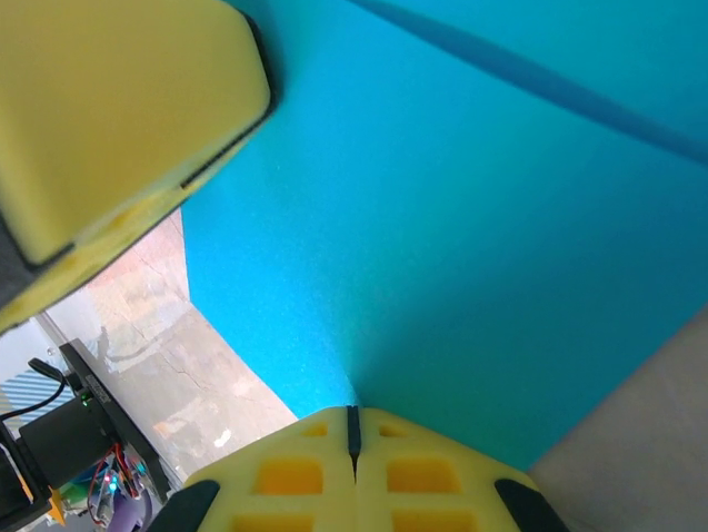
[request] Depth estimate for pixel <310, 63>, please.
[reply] About 62 mm.
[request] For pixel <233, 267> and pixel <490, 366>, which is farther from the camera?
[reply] Pixel <233, 267>.
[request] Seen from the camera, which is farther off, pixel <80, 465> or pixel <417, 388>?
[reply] Pixel <80, 465>.
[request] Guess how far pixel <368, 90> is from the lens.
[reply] About 57 mm.
